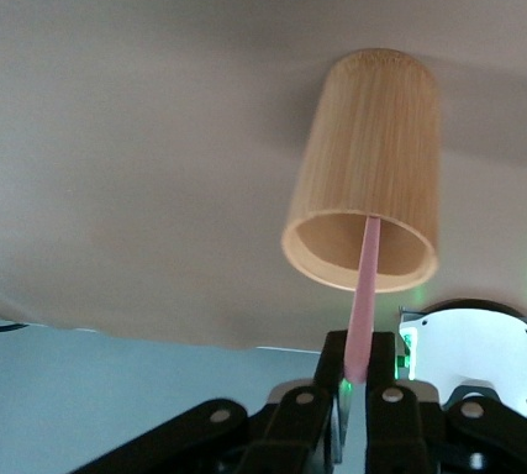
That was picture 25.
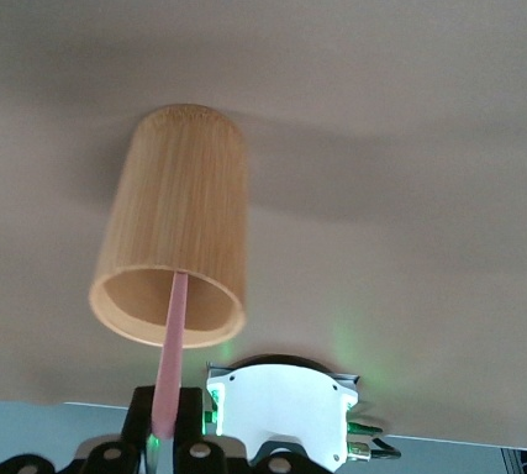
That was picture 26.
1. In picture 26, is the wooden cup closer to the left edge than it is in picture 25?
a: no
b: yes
b
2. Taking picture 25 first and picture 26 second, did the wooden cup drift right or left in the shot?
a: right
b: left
b
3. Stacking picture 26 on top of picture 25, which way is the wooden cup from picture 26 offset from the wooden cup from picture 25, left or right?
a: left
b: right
a
